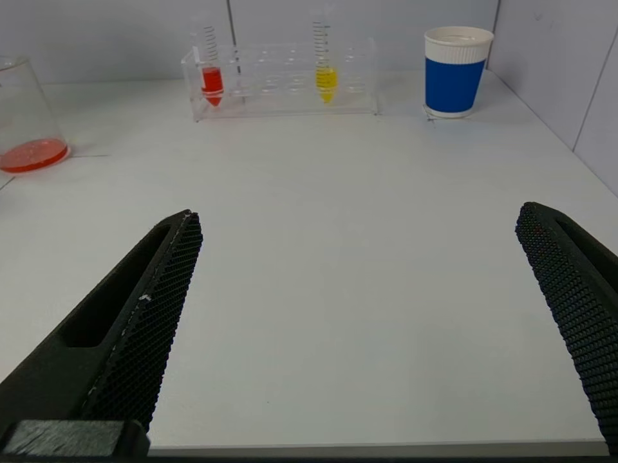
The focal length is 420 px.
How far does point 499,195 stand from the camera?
14.88 inches

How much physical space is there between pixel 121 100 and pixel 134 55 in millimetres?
99

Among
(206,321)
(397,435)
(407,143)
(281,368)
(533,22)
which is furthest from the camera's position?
(533,22)

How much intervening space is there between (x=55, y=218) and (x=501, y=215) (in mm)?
398

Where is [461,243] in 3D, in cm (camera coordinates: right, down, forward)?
(12.1, 0.9, 32.7)

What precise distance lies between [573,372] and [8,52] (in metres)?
0.86

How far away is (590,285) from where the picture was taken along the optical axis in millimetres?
87

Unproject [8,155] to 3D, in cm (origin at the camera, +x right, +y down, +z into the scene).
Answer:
(-31.6, -7.9, 45.2)

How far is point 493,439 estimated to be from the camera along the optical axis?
20.6 centimetres

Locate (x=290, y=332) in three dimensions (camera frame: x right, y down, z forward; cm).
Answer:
(-1.2, 6.5, 26.9)

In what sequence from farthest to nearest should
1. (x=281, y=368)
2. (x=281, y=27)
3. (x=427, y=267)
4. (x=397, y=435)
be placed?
(x=281, y=27) → (x=427, y=267) → (x=281, y=368) → (x=397, y=435)

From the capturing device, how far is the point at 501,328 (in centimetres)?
26.0

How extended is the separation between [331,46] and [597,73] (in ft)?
1.21

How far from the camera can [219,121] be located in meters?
0.54

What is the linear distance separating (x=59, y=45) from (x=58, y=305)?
549 mm

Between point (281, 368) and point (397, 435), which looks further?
point (281, 368)

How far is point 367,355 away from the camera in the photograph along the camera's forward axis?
251 mm

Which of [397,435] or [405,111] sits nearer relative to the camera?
[397,435]

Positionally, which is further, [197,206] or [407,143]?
[407,143]

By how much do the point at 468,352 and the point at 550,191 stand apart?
21.2cm

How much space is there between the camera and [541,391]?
8.81 inches

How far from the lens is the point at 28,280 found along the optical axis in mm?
325

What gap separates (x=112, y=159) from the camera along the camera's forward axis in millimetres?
478
